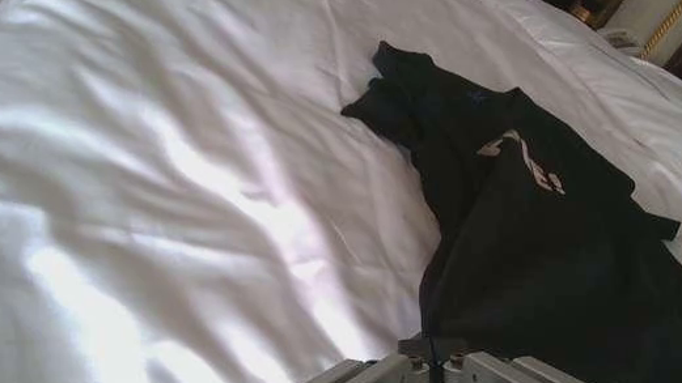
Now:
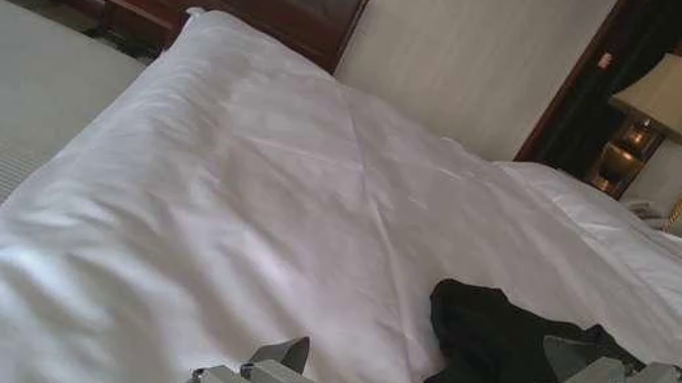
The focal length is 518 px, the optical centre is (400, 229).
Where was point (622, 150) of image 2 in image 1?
out of view
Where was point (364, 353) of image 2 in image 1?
[305, 83]
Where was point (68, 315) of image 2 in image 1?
[89, 30]
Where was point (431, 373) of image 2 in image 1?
[357, 100]
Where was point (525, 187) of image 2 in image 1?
[493, 10]
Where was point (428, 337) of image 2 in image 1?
[358, 82]
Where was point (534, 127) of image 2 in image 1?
out of view
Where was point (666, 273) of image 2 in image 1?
[611, 81]
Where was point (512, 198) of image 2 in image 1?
[470, 12]
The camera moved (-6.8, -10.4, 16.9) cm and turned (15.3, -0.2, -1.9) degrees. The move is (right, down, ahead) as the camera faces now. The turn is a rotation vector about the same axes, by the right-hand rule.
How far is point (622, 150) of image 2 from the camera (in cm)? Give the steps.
In image 1: out of view, so can't triangulate
Depth by eye ~ 252.8 cm
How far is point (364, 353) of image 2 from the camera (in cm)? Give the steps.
In image 1: (305, 83)
Lens distortion: small
With the camera's turn undone = (305, 83) rotated by (-15.3, 0.2, 1.9) degrees = (313, 222)
Disparity in y = 222 - 353 = -131 px
Pixels from centre = 222 - 229 = -7 px
Depth = (focal length * move down - pixels from centre * move ahead) / disparity = (518 * (-10.4) - (-7) * 16.9) / (-131) = (-5387.2 - (-118.3)) / (-131) = -5268.9 / (-131) = 40.2 cm
